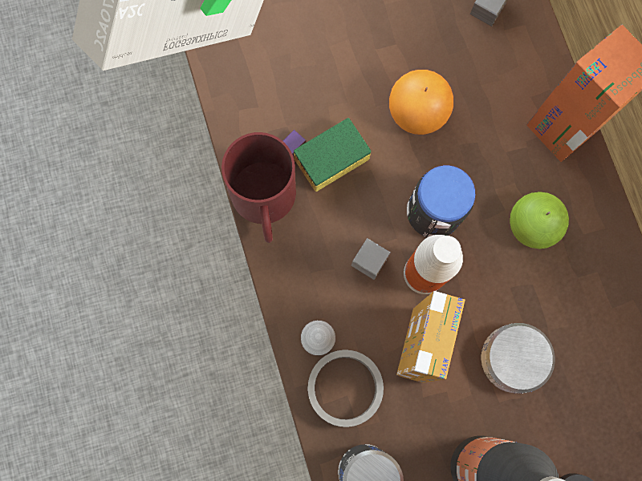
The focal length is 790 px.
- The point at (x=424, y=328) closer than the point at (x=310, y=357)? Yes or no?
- yes
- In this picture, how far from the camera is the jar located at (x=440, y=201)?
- Approximately 93.1 centimetres.
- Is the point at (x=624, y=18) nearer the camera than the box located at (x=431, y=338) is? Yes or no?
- no
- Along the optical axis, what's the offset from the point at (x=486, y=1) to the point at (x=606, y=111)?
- Something like -17.9 centimetres.
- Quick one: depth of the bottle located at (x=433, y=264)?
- 87.7 centimetres.
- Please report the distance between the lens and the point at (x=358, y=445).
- Maybe 96.8 centimetres.
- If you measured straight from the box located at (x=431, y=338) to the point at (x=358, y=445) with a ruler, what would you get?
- Estimated: 21.1 centimetres.
